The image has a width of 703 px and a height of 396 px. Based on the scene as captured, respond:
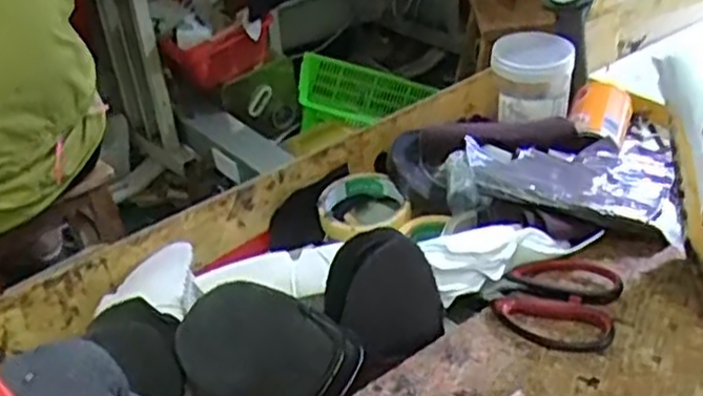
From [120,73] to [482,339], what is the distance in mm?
1752

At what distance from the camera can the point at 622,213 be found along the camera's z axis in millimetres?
638

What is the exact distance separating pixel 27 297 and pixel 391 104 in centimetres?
178.2

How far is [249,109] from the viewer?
2169mm

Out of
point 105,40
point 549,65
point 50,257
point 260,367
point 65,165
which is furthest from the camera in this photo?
point 105,40

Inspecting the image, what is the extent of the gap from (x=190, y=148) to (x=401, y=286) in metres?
1.605

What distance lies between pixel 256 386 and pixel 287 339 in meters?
0.036

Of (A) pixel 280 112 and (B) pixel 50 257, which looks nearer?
(B) pixel 50 257

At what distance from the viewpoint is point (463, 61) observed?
2278 millimetres

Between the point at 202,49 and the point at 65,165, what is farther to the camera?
the point at 202,49

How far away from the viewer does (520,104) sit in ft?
2.549

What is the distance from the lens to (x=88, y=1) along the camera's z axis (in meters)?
2.047

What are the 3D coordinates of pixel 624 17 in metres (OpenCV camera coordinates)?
(0.356, -0.235, 0.969)

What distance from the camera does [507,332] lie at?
1.864 feet

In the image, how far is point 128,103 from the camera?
2.139m

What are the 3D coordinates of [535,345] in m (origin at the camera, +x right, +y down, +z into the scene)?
(0.137, 0.110, 0.553)

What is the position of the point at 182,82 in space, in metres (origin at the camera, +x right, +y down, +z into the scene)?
(-0.479, -0.327, 2.128)

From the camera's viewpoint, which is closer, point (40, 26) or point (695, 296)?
point (695, 296)

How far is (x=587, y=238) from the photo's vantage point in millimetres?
626

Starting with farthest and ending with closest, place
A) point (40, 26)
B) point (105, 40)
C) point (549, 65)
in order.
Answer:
point (105, 40) > point (40, 26) > point (549, 65)

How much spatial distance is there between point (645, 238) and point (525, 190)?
0.110 meters

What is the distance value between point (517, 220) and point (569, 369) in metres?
0.156

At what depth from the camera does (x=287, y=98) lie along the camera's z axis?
2116 mm
